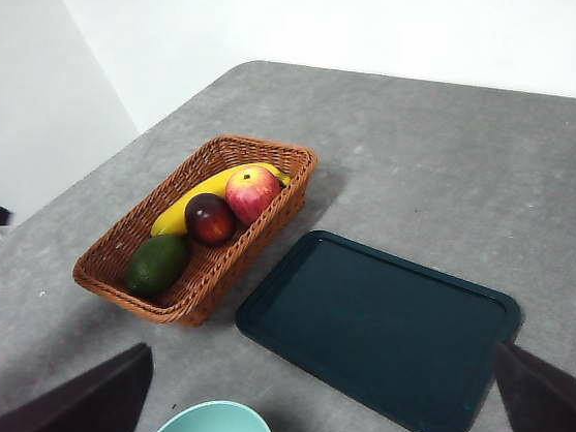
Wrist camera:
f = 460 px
gripper has to go right for the basket located at <196, 306>? Answer yes or no. no
Tool tip moves 48 centimetres along its heading. Still short of the dark flat tray located at <376, 328> afterwards? Answer yes or no. no
Which way should I jog the tool to line it up with the dark flat tray located at <376, 328>, left or right? Tell me briefly. Easy: right.
